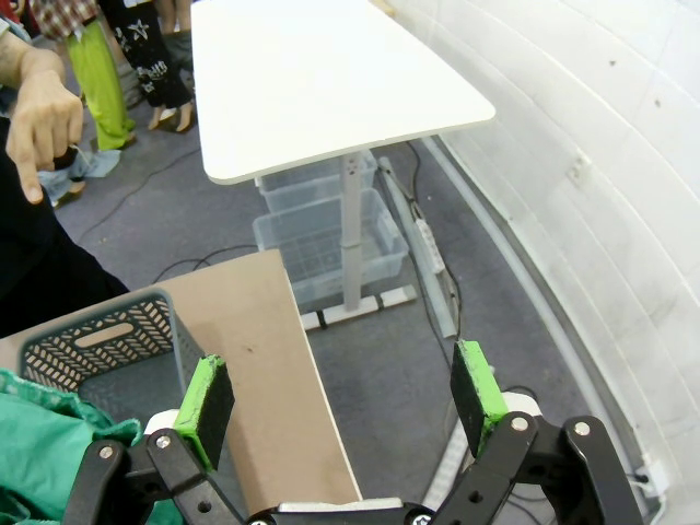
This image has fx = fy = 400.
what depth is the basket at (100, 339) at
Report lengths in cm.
Around 40.7 cm.

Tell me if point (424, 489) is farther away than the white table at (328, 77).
Yes

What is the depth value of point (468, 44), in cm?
I'd estimate 142.4 cm.

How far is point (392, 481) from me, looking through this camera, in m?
It's 1.169 m away.

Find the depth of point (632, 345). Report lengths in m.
1.055 m from the camera.

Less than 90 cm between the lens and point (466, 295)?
No

